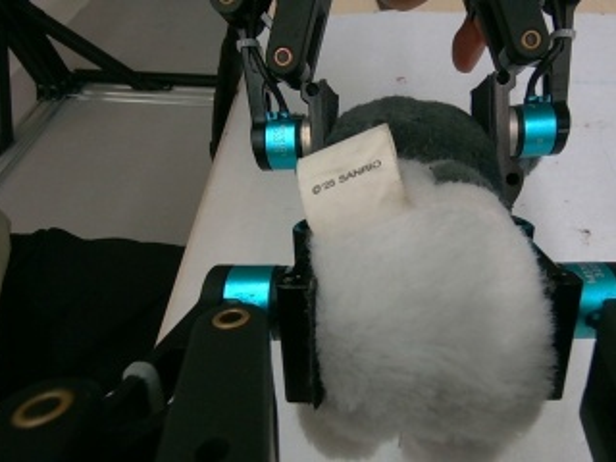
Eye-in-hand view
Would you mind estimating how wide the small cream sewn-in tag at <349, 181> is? Approx. 0.6 in.
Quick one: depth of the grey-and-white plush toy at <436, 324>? Approx. 2.4 in.
